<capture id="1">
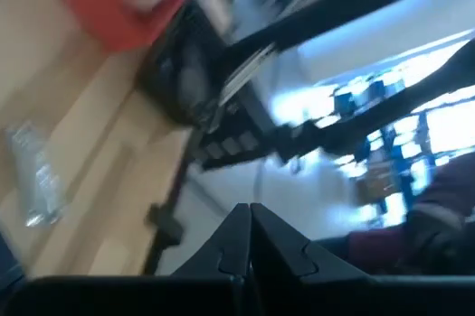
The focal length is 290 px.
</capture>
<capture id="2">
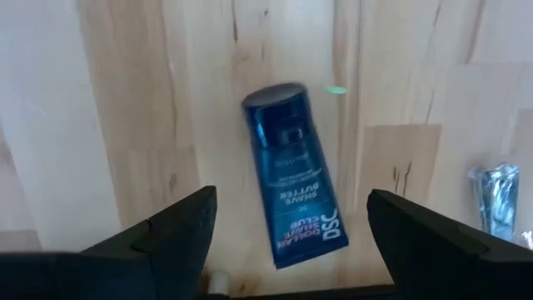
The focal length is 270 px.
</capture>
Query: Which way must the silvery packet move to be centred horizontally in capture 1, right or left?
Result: Right.
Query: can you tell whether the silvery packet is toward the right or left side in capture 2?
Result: Right.
